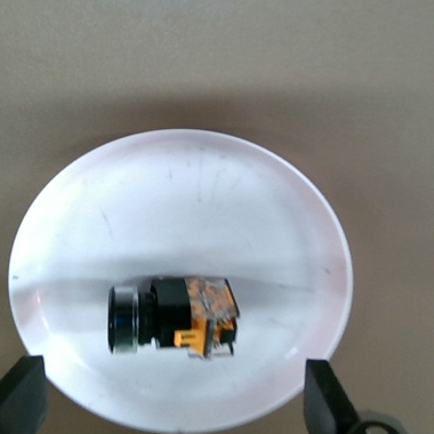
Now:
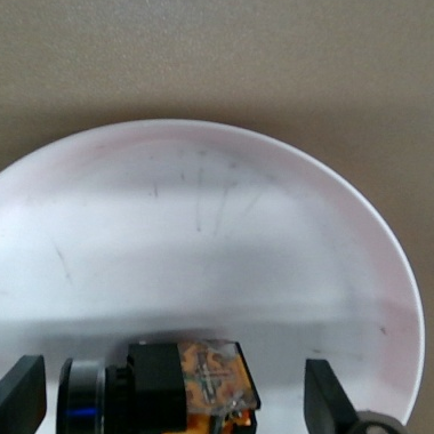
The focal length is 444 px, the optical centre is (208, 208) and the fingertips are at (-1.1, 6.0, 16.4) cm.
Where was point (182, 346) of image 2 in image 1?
[188, 280]
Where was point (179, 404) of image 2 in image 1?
[186, 313]
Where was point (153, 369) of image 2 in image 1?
[169, 293]
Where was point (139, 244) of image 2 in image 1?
[159, 210]
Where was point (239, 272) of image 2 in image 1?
[226, 230]
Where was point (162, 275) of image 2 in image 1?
[174, 232]
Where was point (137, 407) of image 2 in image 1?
[159, 314]
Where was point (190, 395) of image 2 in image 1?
[193, 308]
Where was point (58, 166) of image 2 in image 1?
[105, 158]
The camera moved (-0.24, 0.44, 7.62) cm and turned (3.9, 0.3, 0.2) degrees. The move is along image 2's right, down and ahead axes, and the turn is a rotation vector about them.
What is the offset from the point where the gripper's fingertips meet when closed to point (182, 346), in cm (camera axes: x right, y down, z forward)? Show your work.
Same point in image 1: (188, 280)
Lens distortion: small
Corrected for the turn = (188, 280) rotated by (-3.9, -0.3, -0.2) degrees = (186, 312)
Disparity in y = 312 − 346 = -34 px
Pixels from centre = 312 − 208 = 104 px
Depth = (focal length × move down − pixels from centre × move ahead) / disparity = (444 × 0.44 − 104 × 7.62) / (-34) = (195.36 − 792.48) / (-34) = -597.12 / (-34) = 17.6 cm
Right of the camera = (x − centre x) × depth / focal length = (182 − 208) × 17.6 / 444 = -1.0 cm
Down from the camera = (y − centre y) × depth / focal length = (346 − 208) × 17.6 / 444 = 5.5 cm
From the fingertips = (right, down, depth) − fingertips = (-1.0, 5.5, 17.6) − (-1.1, 6.0, 16.4) = (0.1, -0.5, 1.2) cm
Between the fingers? maybe
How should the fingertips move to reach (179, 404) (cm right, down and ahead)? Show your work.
Same point in image 1: (186, 313)
Lens distortion: small
Corrected for the turn = (186, 313) rotated by (-3.9, -0.3, -0.2) degrees = (184, 346)
Disparity in y = 346 − 404 = -58 px
Pixels from centre = 346 − 208 = 138 px
Depth = (focal length × move down − pixels from centre × move ahead) / disparity = (444 × 0.44 − 138 × 7.62) / (-58) = (195.36 − 1051.56) / (-58) = -856.2 / (-58) = 14.8 cm
Right of the camera = (x − centre x) × depth / focal length = (179 − 208) × 14.8 / 444 = -1.0 cm
Down from the camera = (y − centre y) × depth / focal length = (404 − 208) × 14.8 / 444 = 6.5 cm
From the fingertips = (right, down, depth) − fingertips = (-1.0, 6.5, 14.8) − (-1.1, 6.0, 16.4) = (0.1, 0.5, -1.6) cm
Between the fingers? yes
